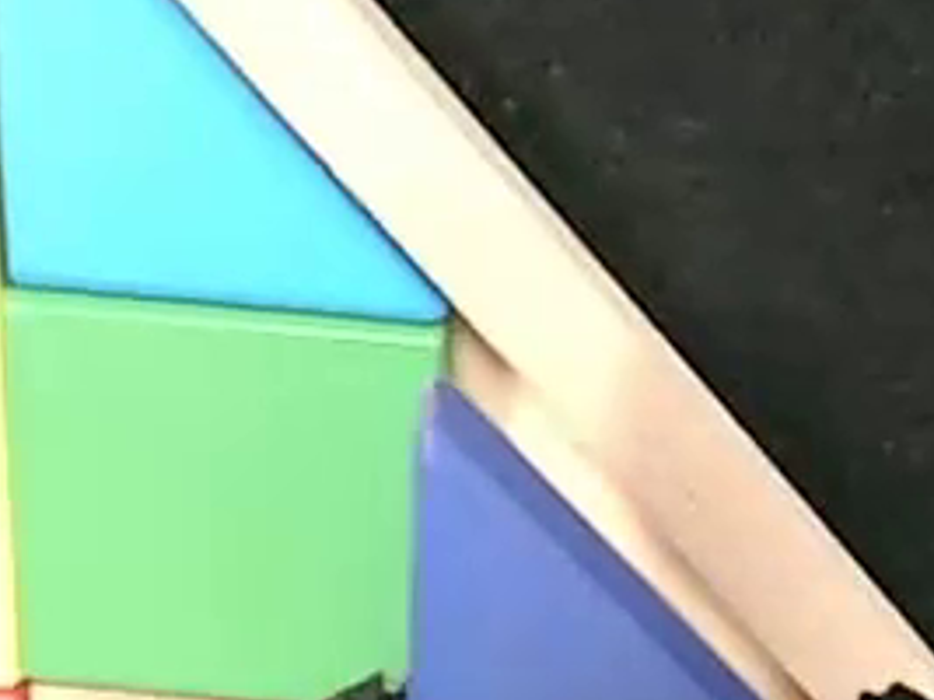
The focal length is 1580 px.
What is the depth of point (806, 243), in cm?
13.7
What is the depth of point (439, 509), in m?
0.127
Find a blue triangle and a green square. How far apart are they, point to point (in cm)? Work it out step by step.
Blue triangle: pixel (155, 173), depth ≈ 13.0 cm
Green square: pixel (208, 453), depth ≈ 13.9 cm
Gap in the image plane ≈ 2.3 cm
Depth gap = 13.9 - 13.0 = 0.9 cm
Total distance = √(gap in the image plane² + depth gap²) = √(2.3² + 0.9²) = 2.5 cm
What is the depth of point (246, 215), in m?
0.131
